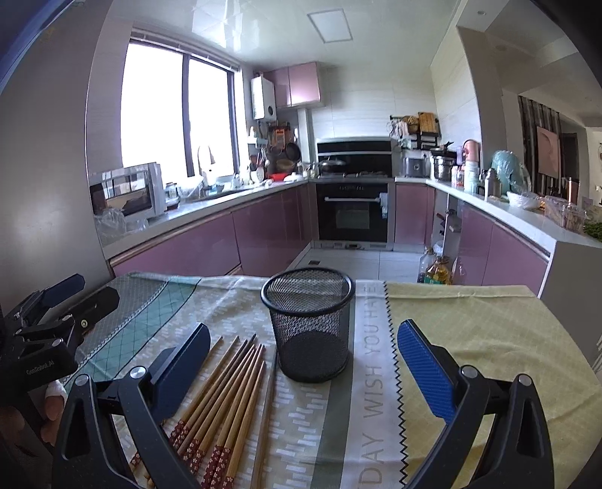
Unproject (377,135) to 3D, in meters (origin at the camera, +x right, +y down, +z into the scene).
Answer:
(0.900, -1.485, 2.366)

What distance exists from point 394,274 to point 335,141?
66.53 inches

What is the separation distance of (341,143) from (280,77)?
1154 millimetres

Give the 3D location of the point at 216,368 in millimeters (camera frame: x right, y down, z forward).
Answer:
(-100, 127, 239)

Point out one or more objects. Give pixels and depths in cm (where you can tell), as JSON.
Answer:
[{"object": "bright window", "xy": [176, 116]}, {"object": "black mesh cup", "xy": [310, 323]}, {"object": "black oven", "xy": [351, 218], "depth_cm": 236.7}]

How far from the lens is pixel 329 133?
100.16 inches

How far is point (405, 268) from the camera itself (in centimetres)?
197.4

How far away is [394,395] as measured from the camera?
18.8 cm

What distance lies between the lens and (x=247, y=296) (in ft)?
1.23

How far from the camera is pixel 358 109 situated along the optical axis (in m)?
2.31

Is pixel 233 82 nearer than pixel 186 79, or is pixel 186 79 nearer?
pixel 186 79

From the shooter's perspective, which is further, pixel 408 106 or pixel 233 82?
pixel 408 106

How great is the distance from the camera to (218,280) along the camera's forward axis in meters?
0.42

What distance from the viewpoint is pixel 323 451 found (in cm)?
14.4

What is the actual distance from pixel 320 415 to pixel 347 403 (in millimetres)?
29

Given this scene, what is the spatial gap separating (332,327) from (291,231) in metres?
1.85

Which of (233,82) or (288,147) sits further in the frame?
(288,147)

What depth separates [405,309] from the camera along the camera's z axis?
312 millimetres
